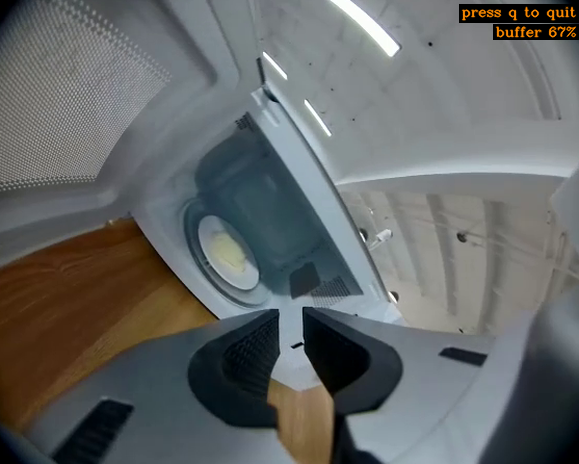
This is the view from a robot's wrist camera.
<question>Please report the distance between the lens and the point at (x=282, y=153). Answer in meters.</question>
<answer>0.15</answer>
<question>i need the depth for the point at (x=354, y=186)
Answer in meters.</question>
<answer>2.79</answer>
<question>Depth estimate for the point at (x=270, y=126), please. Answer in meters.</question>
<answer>0.14</answer>
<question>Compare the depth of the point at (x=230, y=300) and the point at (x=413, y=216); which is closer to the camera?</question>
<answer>point at (x=230, y=300)</answer>
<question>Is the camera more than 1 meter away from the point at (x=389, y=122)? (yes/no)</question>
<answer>yes</answer>
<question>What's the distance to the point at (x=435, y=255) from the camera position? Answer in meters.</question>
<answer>3.34</answer>
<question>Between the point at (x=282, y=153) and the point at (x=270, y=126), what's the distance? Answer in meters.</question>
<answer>0.03</answer>
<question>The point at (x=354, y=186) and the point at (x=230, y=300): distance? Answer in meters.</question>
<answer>3.04</answer>
